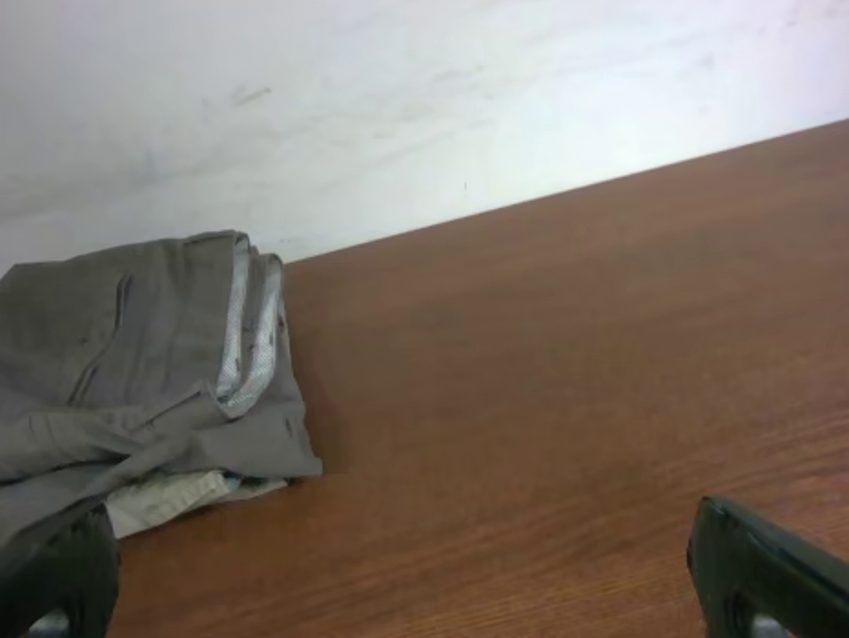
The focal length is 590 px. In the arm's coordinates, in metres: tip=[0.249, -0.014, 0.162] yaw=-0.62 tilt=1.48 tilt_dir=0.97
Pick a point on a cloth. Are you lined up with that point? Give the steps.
Cloth: at (108, 310)
Where the gripper would land if it went straight down: below the image
Gap right in the image ≈ -0.258 m
Gap up in the image ≈ 0.324 m
Image right, in the arm's axes = (cos(yaw), sin(yaw)) = (cos(-0.62), sin(-0.62)) = (0.814, -0.581)
Image up, in the arm's axes = (-sin(yaw), cos(yaw)) = (0.581, 0.814)
Move = gap right × image right + gap up × image up = -0.258 × (0.814, -0.581) + 0.324 × (0.581, 0.814) = (-0.022, 0.414) m
Goal = tip + move = (0.249, -0.014) + (-0.022, 0.414) = (0.227, 0.400) m
Length of the move = √((-0.022)² + 0.414²) = 0.415 m
Lined up (within 0.02 m)? 0.415 ≥ 0.02, so no
